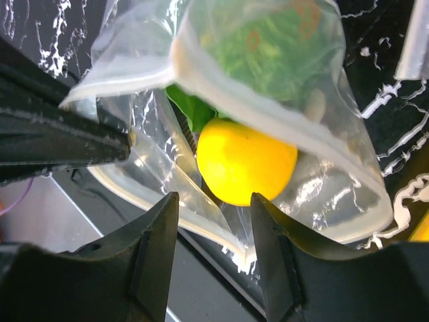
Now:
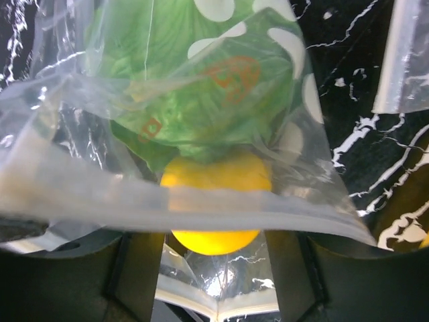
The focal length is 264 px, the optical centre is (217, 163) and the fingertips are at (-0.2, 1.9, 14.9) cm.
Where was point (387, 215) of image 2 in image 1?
[403, 176]
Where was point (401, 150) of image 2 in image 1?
[421, 116]
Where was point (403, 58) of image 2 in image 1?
[427, 26]
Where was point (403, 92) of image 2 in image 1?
[425, 60]
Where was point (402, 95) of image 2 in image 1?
[424, 62]
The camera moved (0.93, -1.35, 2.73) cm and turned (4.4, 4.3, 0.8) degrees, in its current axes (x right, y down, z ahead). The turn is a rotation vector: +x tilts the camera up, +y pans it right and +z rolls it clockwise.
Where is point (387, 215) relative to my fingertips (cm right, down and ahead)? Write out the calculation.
Same point in image 1: (403, 176)
Lens distortion: small
Without the rotation = (403, 176) rotated by (-4.4, -4.3, -0.8) degrees = (376, 193)
Parallax in y = 193 − 215 = -22 px
Pixels from centre = 193 − 163 = 30 px
Depth = (focal length × move down − pixels from centre × move ahead) / parallax = (264 × (-1.35) − 30 × 2.73) / (-22) = (-356.4 − 81.9) / (-22) = -438.3 / (-22) = 19.9 cm
Right of the camera ≈ 13.0 cm
Down from the camera ≈ 3.9 cm
From the fingertips = (right, down, depth) − fingertips = (13.0, 3.9, 19.9) − (-0.2, 1.9, 14.9) = (13.2, 2.0, 5.0) cm
Between the fingers? no
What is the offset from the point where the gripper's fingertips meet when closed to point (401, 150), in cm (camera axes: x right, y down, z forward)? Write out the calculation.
Same point in image 1: (421, 116)
Lens distortion: too large to triangulate
Depth by eye ≈ 18.6 cm
Right of the camera ≈ 13.2 cm
Down from the camera ≈ -1.0 cm
From the fingertips = (right, down, depth) − fingertips = (13.2, -1.0, 18.6) − (-0.2, 1.9, 14.9) = (13.4, -2.9, 3.7) cm
Between the fingers? no
